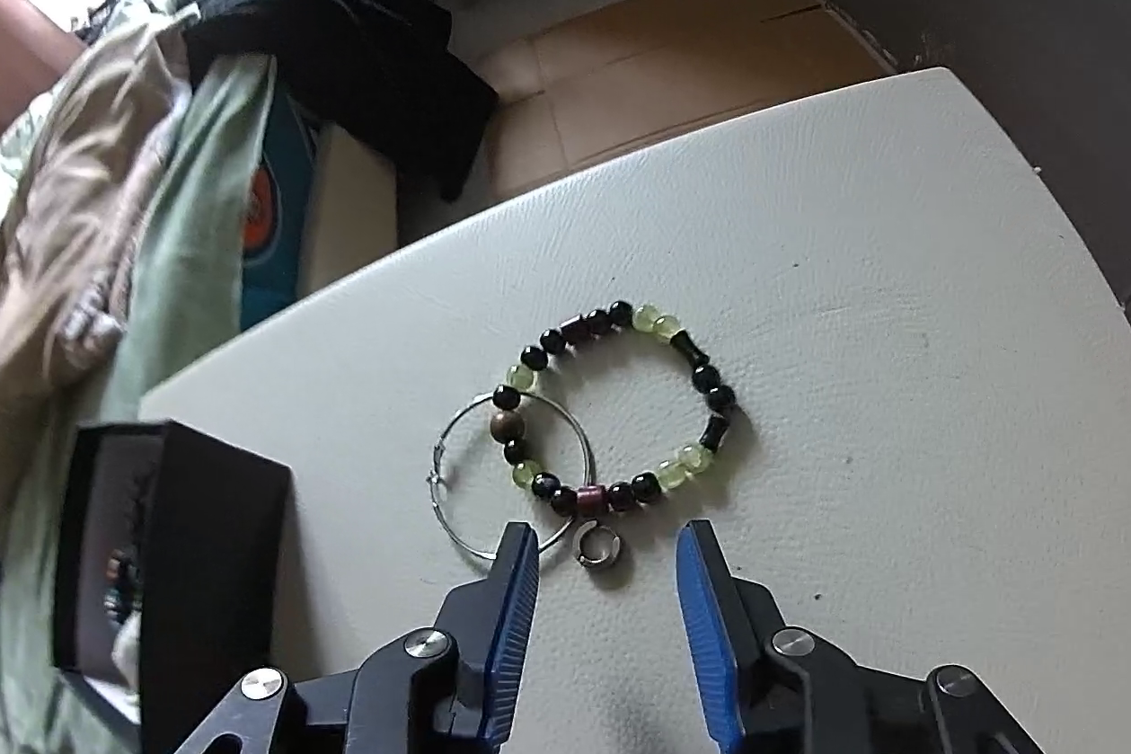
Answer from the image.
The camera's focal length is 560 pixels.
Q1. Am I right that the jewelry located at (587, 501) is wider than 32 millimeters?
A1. Yep

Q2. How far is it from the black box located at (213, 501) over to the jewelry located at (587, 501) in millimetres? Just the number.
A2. 127

